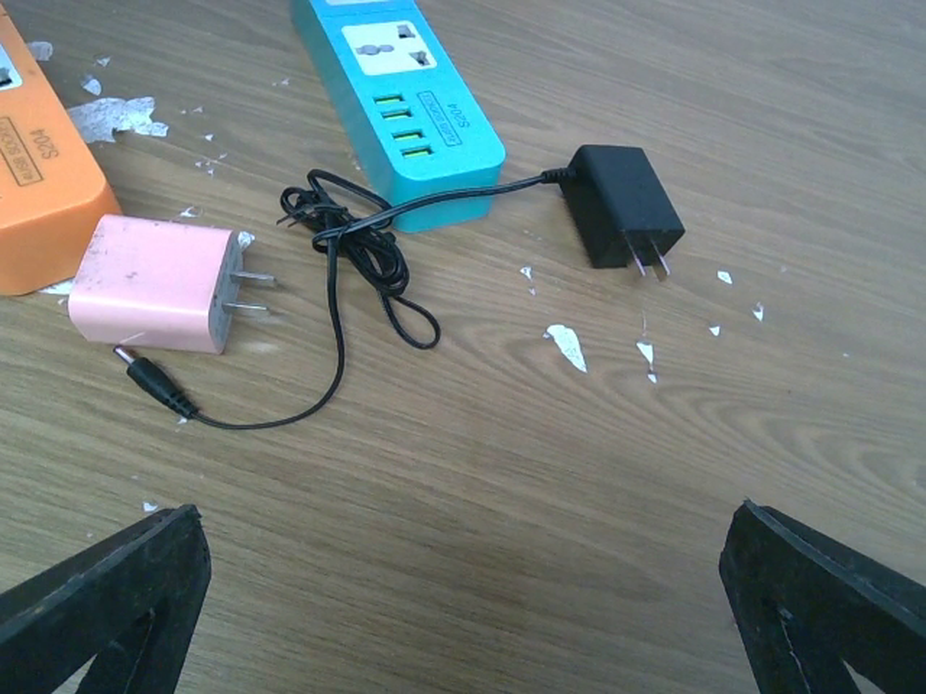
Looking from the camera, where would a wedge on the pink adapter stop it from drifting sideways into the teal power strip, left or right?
right
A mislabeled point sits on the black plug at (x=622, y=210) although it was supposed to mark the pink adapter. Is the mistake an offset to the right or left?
right
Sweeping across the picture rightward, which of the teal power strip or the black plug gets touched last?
the black plug
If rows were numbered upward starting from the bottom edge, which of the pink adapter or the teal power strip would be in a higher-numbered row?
the teal power strip
